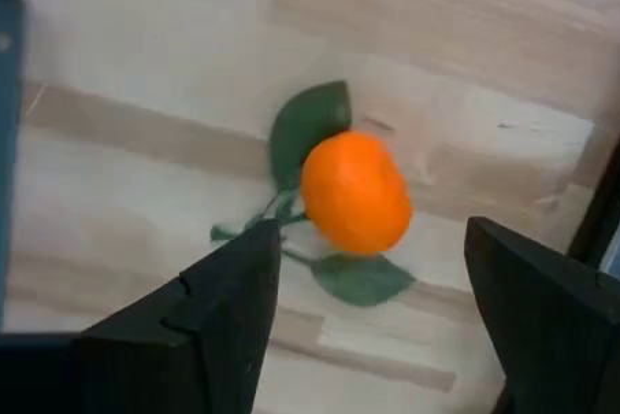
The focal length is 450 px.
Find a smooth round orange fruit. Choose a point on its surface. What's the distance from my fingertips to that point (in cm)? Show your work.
Where the fingertips would meet: at (384, 242), depth ~ 10.9 cm
Smooth round orange fruit: at (353, 187), depth ~ 14.8 cm
Ahead = object depth - fingertip depth = 14.8 - 10.9 = 3.9 cm
Right of the fingertips ~ -0.6 cm
Down from the fingertips ~ -1.1 cm
Total distance = sqrt(ahead**2 + right**2 + down**2) = sqrt(3.9**2 + (-0.6)**2 + (-1.1)**2) = 4.1 cm
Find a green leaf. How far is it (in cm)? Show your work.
Pixel: (314, 118)
Edge pixels: (271, 169), (345, 83)
Size in the image = sqrt((345 - 271)**2 + (169 - 83)**2) = 113 px
True size ~ 4.5 cm
Distance = focal length * true size / size in the image = 450 * 4.5 / 113 = 17.9 cm
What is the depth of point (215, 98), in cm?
17.3
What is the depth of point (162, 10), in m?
0.163
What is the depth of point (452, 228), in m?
0.189
